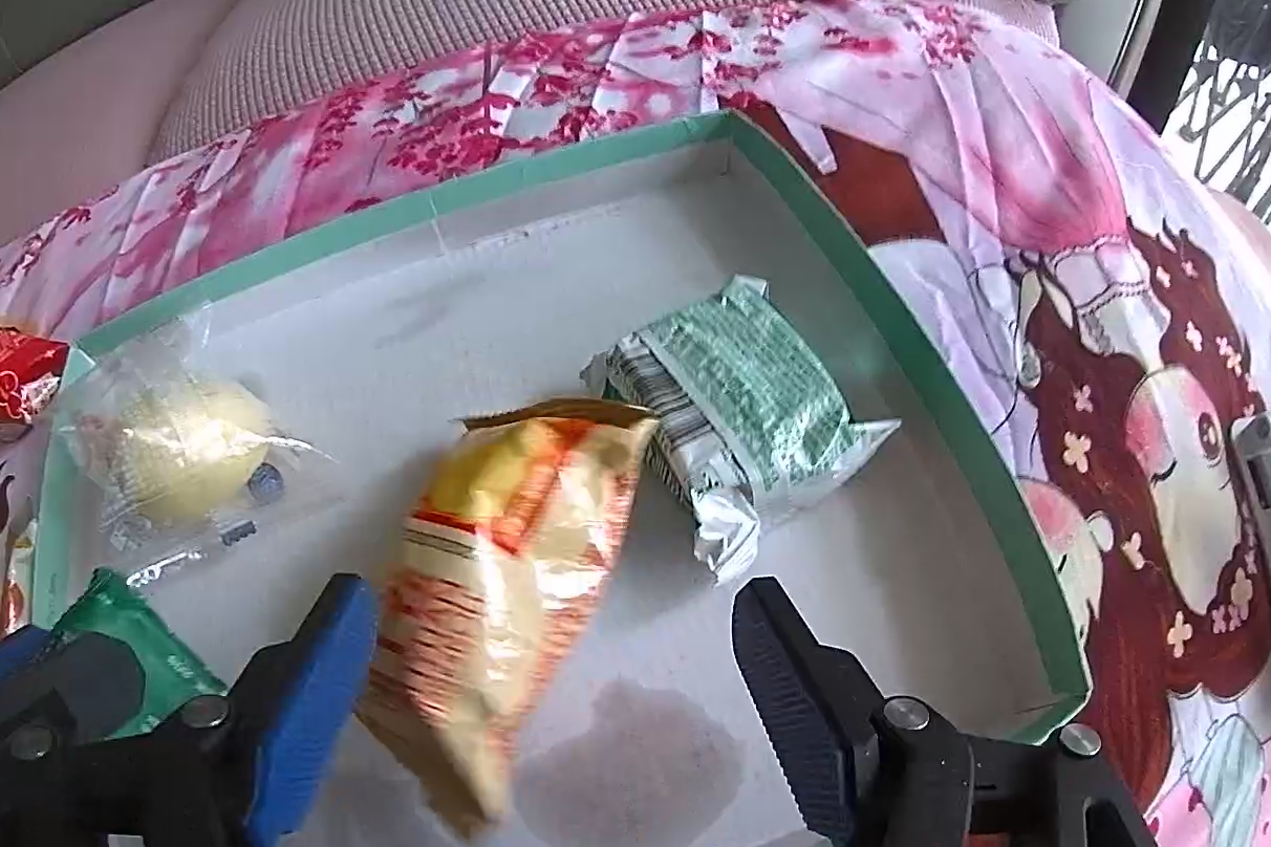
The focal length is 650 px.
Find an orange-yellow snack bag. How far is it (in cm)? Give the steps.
Position in the image: (517, 565)
Edges: (399, 555), (580, 636)
Apparent size = sqrt((580 - 399)^2 + (636 - 555)^2) = 198 px
Real size: about 4.5 cm
Distance = focal length * real size / apparent size = 650 * 4.5 / 198 = 14.8 cm
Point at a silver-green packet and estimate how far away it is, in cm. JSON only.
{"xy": [748, 407], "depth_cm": 16.0}
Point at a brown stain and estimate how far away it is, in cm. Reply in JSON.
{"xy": [632, 774], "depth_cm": 14.5}
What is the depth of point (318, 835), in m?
0.145
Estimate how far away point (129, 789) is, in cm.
6.0
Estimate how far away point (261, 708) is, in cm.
7.5
